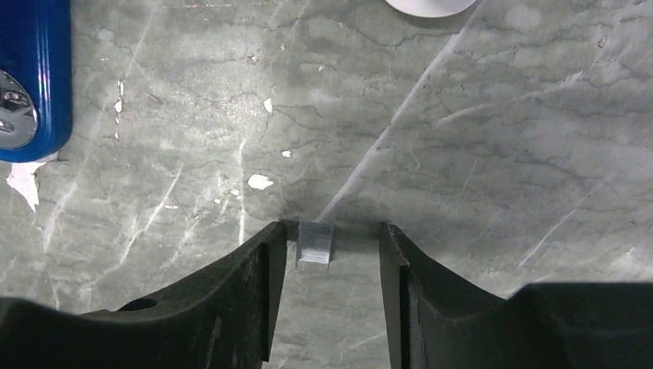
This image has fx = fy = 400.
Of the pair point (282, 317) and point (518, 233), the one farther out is point (282, 317).
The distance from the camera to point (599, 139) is 12.7 cm.
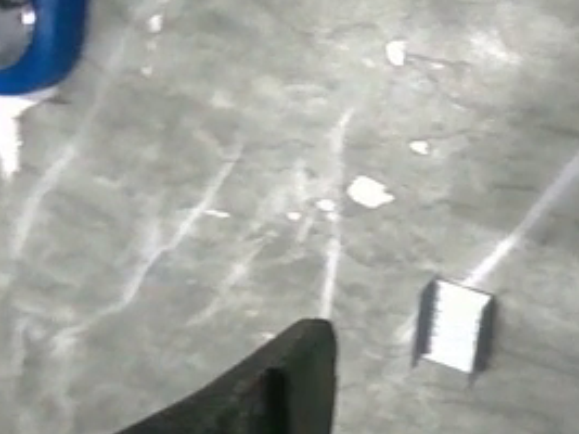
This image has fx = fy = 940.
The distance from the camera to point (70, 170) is 21.9 cm.
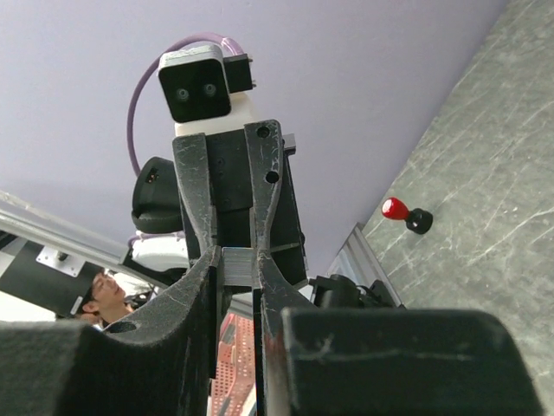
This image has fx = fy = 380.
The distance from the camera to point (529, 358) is 39.5 cm.
